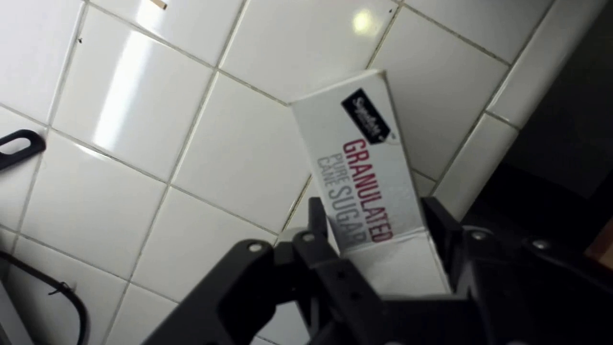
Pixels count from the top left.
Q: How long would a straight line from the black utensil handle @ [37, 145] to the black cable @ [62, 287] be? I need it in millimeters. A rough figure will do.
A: The real-world distance between the black utensil handle @ [37, 145] and the black cable @ [62, 287] is approximately 137 millimetres.
